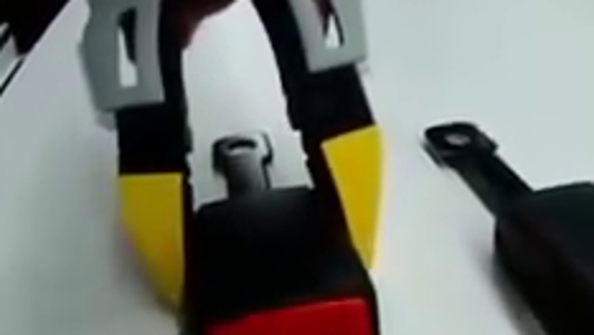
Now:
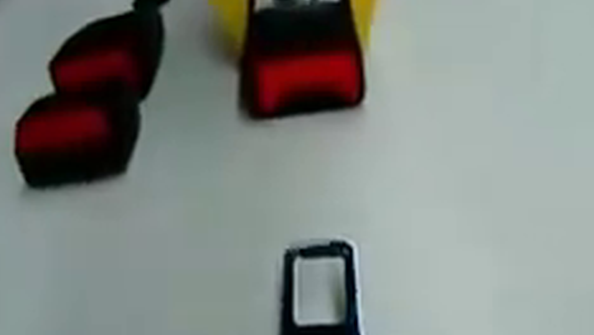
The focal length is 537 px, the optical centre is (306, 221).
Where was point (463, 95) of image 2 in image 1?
out of view
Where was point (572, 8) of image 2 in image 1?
out of view
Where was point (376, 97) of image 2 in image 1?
out of view
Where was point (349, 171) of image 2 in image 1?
out of view
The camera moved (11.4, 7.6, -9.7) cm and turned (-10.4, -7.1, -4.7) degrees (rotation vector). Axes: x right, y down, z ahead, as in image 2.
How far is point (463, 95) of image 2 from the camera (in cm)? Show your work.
Same point in image 1: out of view, so can't triangulate
Estimated depth ≈ 22.8 cm
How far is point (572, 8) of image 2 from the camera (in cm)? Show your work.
Same point in image 1: out of view, so can't triangulate
Estimated depth ≈ 28.4 cm
